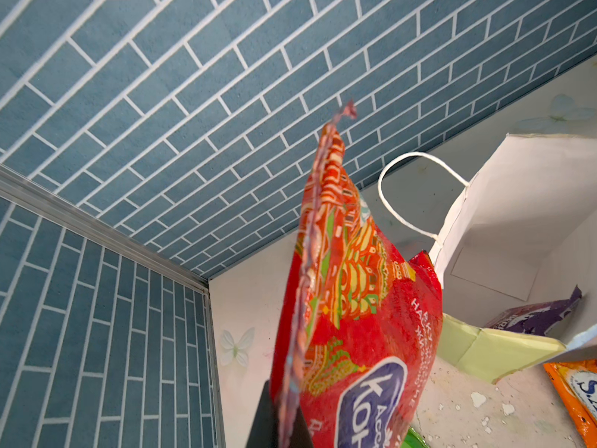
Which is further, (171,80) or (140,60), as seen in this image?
(171,80)

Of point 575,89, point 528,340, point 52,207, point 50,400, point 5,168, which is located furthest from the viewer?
point 575,89

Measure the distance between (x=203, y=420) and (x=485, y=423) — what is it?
55.5 centimetres

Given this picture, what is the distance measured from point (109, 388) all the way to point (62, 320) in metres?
0.141

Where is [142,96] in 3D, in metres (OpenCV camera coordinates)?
(-0.251, -0.189, 0.393)

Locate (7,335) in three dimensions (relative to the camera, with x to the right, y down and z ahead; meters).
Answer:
(-0.427, 0.151, 0.321)

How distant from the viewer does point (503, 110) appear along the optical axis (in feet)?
2.103

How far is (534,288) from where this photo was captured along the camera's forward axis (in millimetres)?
452

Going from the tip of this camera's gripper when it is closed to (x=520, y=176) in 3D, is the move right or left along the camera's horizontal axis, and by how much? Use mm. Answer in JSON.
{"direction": "right", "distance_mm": 265}

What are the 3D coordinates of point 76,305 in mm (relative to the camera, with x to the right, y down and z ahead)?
(-415, 141, 425)

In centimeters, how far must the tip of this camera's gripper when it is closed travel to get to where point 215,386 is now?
67.6

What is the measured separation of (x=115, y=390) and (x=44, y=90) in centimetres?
47.5

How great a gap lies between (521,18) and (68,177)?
2.885ft

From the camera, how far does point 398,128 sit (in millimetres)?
611

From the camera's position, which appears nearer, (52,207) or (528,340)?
(528,340)

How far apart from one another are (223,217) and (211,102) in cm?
27.3

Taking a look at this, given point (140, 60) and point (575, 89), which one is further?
point (575, 89)

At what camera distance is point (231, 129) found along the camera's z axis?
1.578ft

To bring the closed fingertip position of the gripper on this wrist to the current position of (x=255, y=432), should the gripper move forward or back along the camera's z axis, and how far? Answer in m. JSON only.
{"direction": "back", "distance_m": 0.028}

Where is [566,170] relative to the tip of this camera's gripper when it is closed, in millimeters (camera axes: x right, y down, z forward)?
(283, -108, 197)

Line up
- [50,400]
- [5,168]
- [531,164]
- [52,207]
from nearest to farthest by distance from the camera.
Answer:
[531,164] → [50,400] → [5,168] → [52,207]

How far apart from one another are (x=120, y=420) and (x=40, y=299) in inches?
9.44

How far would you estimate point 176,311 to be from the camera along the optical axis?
2.095ft

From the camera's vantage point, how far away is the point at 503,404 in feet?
1.285

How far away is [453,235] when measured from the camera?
32.2cm

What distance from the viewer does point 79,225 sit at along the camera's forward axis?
483 millimetres

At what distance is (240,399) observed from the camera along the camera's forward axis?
0.541 m
